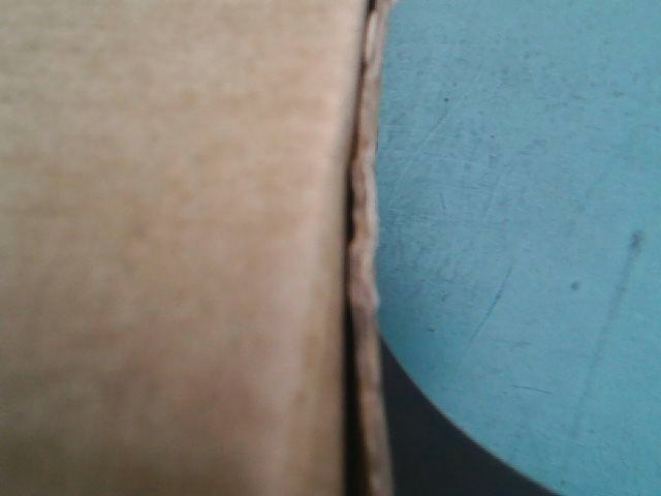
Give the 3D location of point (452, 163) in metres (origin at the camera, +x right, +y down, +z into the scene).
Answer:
(0.065, -0.032, 0.269)

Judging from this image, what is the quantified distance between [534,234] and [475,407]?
9.2cm

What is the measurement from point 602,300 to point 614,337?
0.061 ft

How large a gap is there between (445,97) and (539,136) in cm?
5.3

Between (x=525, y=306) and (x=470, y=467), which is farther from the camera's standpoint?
(x=525, y=306)

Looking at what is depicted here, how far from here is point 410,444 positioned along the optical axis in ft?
0.235

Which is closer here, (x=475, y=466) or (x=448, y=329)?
(x=475, y=466)

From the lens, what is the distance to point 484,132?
0.270m

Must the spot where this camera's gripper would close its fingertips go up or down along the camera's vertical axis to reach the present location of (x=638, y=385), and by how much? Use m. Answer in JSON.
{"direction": "down", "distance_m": 0.047}

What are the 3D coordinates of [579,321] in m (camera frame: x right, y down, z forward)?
(0.124, 0.049, 0.255)

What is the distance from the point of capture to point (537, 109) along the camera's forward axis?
0.883ft

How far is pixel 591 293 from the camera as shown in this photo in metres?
0.256

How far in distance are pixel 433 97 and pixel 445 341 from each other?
0.128m

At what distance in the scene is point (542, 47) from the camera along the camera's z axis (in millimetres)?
273

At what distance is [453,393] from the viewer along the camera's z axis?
0.257 meters

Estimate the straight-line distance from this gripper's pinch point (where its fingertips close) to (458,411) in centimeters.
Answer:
15.9

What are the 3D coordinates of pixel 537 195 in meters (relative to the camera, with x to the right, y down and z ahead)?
(0.107, -0.014, 0.264)

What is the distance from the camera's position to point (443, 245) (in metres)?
0.265

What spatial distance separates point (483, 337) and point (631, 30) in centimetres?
17.8

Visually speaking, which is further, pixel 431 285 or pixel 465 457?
pixel 431 285

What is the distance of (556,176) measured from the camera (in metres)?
0.264

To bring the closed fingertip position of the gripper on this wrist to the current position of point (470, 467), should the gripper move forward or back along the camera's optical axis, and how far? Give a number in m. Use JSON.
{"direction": "back", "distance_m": 0.057}

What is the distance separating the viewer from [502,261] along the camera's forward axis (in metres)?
0.261

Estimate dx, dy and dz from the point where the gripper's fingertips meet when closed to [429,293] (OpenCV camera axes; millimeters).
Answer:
(50, 4, 140)
